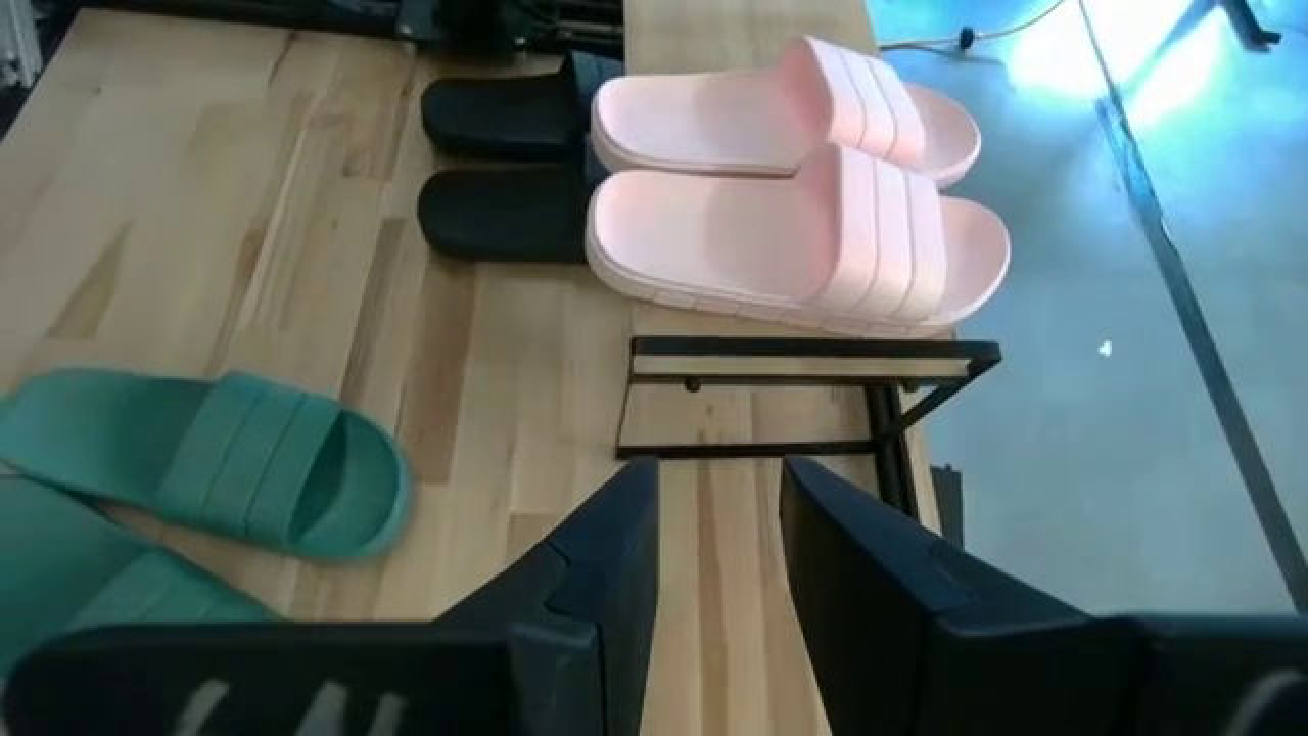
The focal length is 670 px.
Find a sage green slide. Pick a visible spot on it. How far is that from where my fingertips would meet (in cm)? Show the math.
Where the fingertips would meet: at (733, 482), depth ≈ 10.9 cm
Sage green slide: at (234, 452), depth ≈ 40.3 cm
Forward = object depth − fingertip depth = 40.3 − 10.9 = 29.4 cm
Right of the fingertips ≈ -27.7 cm
Down from the fingertips ≈ 3.3 cm
Straight-line distance = √(forward² + right² + down²) = √(29.4² + (-27.7)² + 3.3²) = 40.5 cm
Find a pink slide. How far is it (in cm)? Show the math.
Location: (738, 123)
Edges: (595, 98), (970, 117)
Size in the image = √((970 − 595)² + (117 − 98)²) = 375 px
Physical size ≈ 24.6 cm
Depth = focal length × physical size ÷ size in the image = 670 × 24.6 ÷ 375 = 44.0 cm
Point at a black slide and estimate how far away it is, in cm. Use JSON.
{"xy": [516, 119], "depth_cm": 58.9}
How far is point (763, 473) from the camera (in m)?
0.500
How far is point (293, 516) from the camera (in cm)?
40.5
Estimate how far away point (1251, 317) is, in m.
1.746
